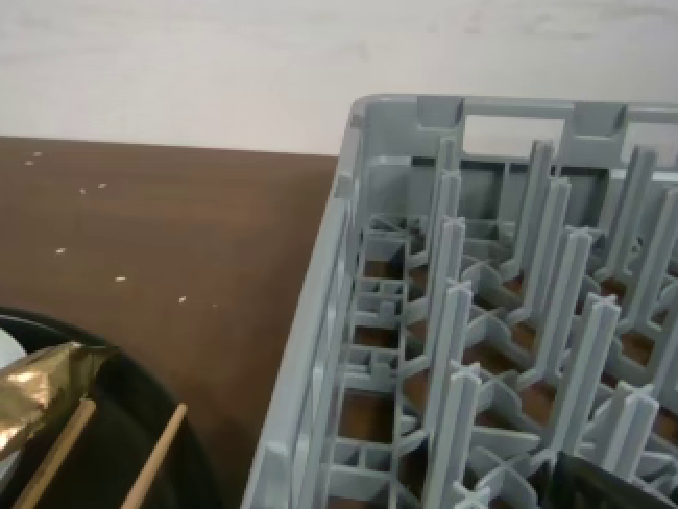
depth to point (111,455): 306 millimeters
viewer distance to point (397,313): 407 millimeters
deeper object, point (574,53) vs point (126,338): point (574,53)
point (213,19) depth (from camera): 579 millimeters
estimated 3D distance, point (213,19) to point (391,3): 151 millimeters
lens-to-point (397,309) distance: 410 millimeters
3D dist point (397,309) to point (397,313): 3 millimeters
